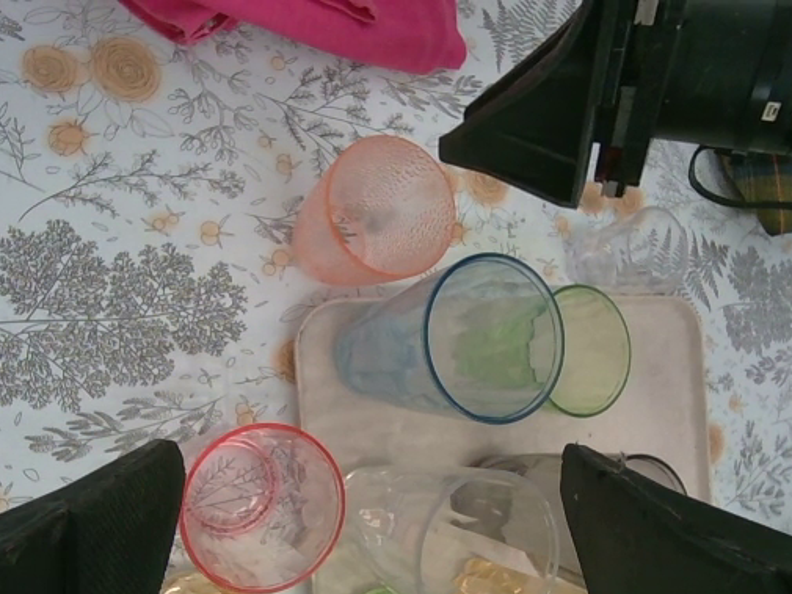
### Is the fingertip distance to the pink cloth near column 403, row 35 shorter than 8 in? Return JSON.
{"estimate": false}

